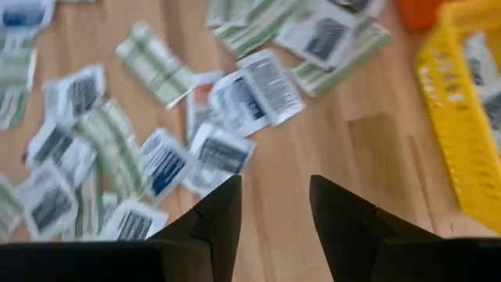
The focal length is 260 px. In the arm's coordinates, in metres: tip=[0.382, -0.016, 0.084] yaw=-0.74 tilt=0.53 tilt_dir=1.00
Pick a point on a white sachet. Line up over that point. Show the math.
White sachet: at (75, 92)
Going straight down, the gripper lands at: (278, 183)
Error right in the image ≈ -0.171 m
Error up in the image ≈ 0.074 m
Image right, in the arm's axes = (cos(yaw), sin(yaw)) = (cos(-0.74), sin(-0.74)) = (0.738, -0.674)
Image up, in the arm's axes = (-sin(yaw), cos(yaw)) = (0.674, 0.738)
Move = error right × image right + error up × image up = -0.171 × (0.738, -0.674) + 0.074 × (0.674, 0.738) = (-0.076, 0.170) m
Target = tip + move = (0.382, -0.016) + (-0.076, 0.170) = (0.306, 0.154) m
Distance to move = √((-0.076)² + 0.170²) = 0.186 m
Already lined up (within 0.02 m)? 0.186 ≥ 0.02, so no
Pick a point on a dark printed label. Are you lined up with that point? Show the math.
Dark printed label: at (138, 222)
Going straight down, the gripper lands at: (278, 183)
Error right in the image ≈ -0.110 m
Error up in the image ≈ -0.032 m
Image right, in the arm's axes = (cos(yaw), sin(yaw)) = (cos(-0.74), sin(-0.74)) = (0.738, -0.674)
Image up, in the arm's axes = (-sin(yaw), cos(yaw)) = (0.674, 0.738)
Move = error right × image right + error up × image up = -0.110 × (0.738, -0.674) + (-0.032) × (0.674, 0.738) = (-0.103, 0.051) m
Target = tip + move = (0.382, -0.016) + (-0.103, 0.051) = (0.279, 0.035) m
Distance to move = √((-0.103)² + 0.051²) = 0.115 m
Lined up (within 0.02 m)? 0.115 ≥ 0.02, so no
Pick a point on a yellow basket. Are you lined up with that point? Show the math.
Yellow basket: at (458, 114)
Going straight down, the gripper lands at: (278, 183)
Error right in the image ≈ 0.115 m
Error up in the image ≈ 0.044 m
Image right, in the arm's axes = (cos(yaw), sin(yaw)) = (cos(-0.74), sin(-0.74)) = (0.738, -0.674)
Image up, in the arm's axes = (-sin(yaw), cos(yaw)) = (0.674, 0.738)
Move = error right × image right + error up × image up = 0.115 × (0.738, -0.674) + 0.044 × (0.674, 0.738) = (0.115, -0.045) m
Target = tip + move = (0.382, -0.016) + (0.115, -0.045) = (0.497, -0.061) m
Distance to move = √(0.115² + (-0.045)²) = 0.123 m
Lined up (within 0.02 m)? 0.123 ≥ 0.02, so no
